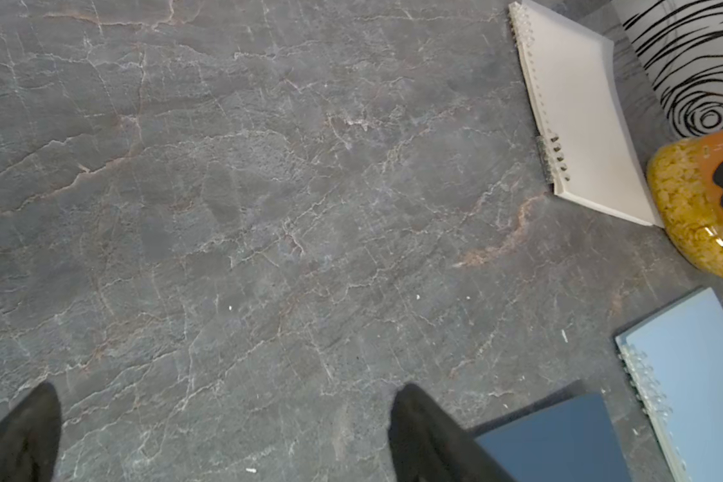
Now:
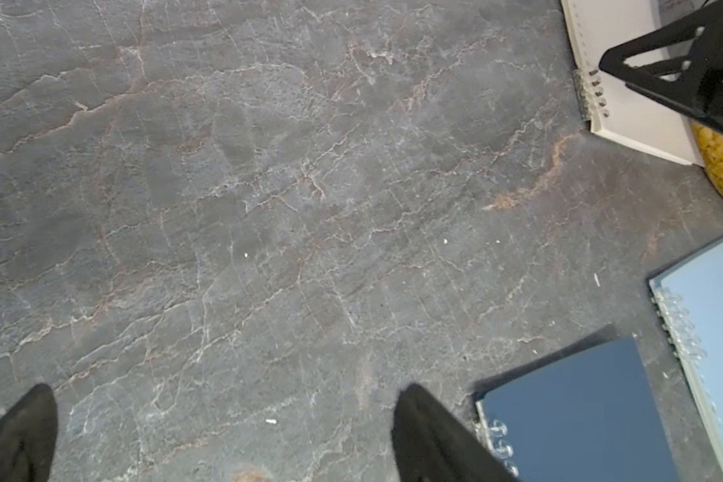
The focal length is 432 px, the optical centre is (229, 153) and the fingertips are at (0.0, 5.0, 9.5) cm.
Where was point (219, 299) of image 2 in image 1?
[204, 350]
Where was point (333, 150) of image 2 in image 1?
[312, 210]
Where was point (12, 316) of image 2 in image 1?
[12, 363]
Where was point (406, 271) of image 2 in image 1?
[380, 325]
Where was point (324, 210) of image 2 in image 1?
[304, 265]
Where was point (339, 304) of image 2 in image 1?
[317, 356]
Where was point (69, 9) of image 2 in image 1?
[76, 82]
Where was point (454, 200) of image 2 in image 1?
[426, 257]
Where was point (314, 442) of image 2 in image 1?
out of view
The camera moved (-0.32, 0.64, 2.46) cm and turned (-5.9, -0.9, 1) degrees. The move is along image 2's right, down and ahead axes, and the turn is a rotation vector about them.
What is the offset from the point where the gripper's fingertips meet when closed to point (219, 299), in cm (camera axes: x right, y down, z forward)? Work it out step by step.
Same point in image 1: (204, 350)
Lens distortion: small
With the camera's turn undone = (204, 350) rotated by (5.9, 0.9, -1) degrees = (215, 299)
Disparity in x = 215 − 219 = -4 px, too small to triangulate
Estimated depth ≈ 20.8 cm
Right of the camera ≈ -0.5 cm
Down from the camera ≈ 6.6 cm
From the fingertips = (right, down, depth) − fingertips = (-0.5, 6.6, 20.8) − (0.0, 5.0, 9.5) = (-0.5, 1.6, 11.3) cm
If I closed now, would that point be between the fingertips? no
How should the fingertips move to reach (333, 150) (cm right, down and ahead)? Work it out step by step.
Same point in image 1: (312, 210)
Lens distortion: small
With the camera's turn undone = (312, 210) rotated by (5.9, 0.9, -1) degrees = (319, 164)
Disparity in x = 319 − 333 = -14 px
Pixels from centre = 319 − 229 = 90 px
Depth = (focal length × move right − pixels from centre × move ahead) ÷ disparity = (432 × (-0.32) − 90 × 2.46) ÷ (-14) = (-138.24 − 221.4) ÷ (-14) = -359.64 ÷ (-14) = 25.7 cm
Right of the camera = (x − centre x) × depth ÷ focal length = (333 − 229) × 25.7 ÷ 432 = 6.2 cm
Down from the camera = (y − centre y) × depth ÷ focal length = (150 − 153) × 25.7 ÷ 432 = -0.2 cm
From the fingertips = (right, down, depth) − fingertips = (6.2, -0.2, 25.7) − (0.0, 5.0, 9.5) = (6.2, -5.2, 16.2) cm
If I closed now, would that point be between the fingertips? no
